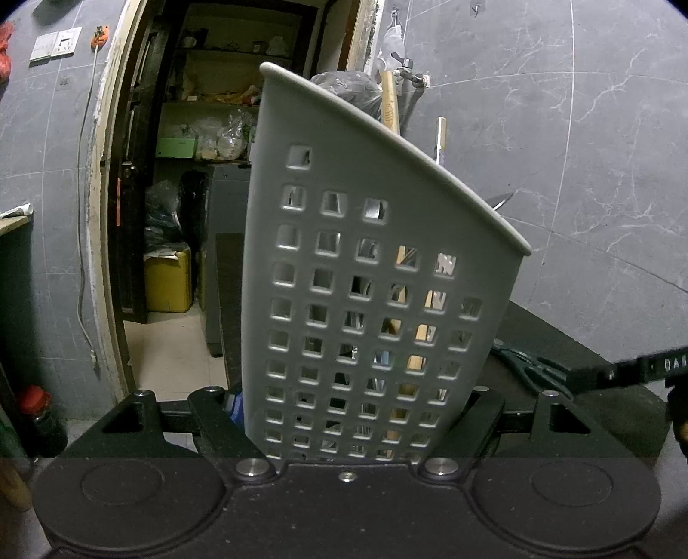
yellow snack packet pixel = Yellow snack packet not found
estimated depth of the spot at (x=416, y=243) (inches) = 3
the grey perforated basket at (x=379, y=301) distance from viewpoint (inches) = 4
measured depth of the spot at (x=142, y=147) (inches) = 48
